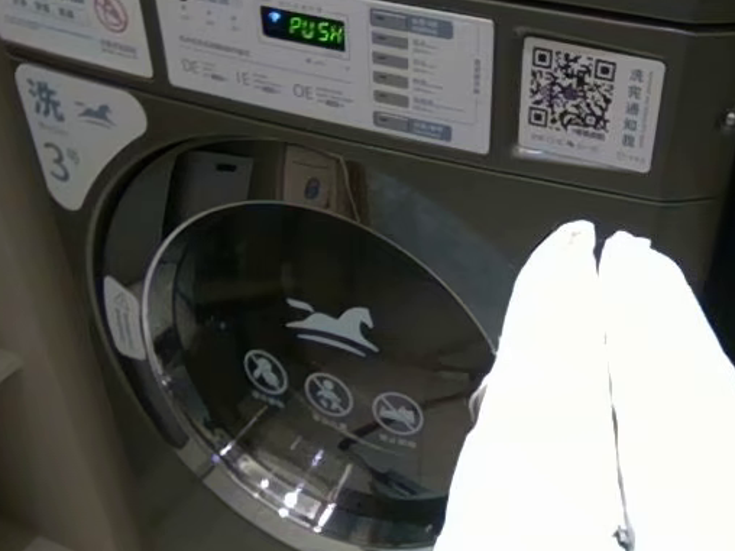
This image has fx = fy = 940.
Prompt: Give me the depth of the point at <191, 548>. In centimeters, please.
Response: 129.0 cm

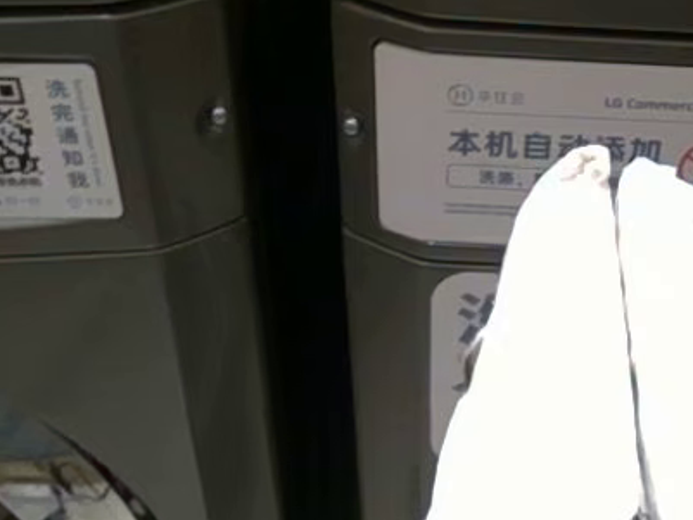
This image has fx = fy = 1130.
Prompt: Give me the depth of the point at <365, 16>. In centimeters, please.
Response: 50.9 cm

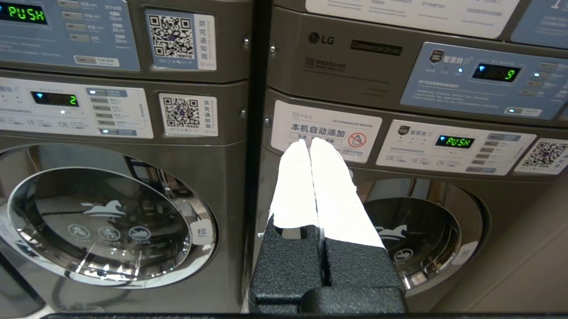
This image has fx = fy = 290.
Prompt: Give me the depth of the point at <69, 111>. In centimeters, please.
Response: 50.5 cm

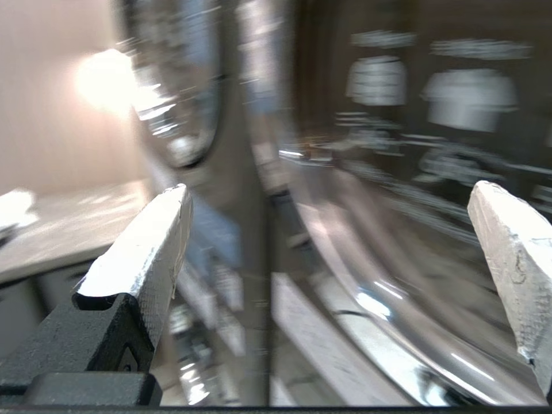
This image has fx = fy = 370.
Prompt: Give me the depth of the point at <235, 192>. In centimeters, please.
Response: 65.1 cm

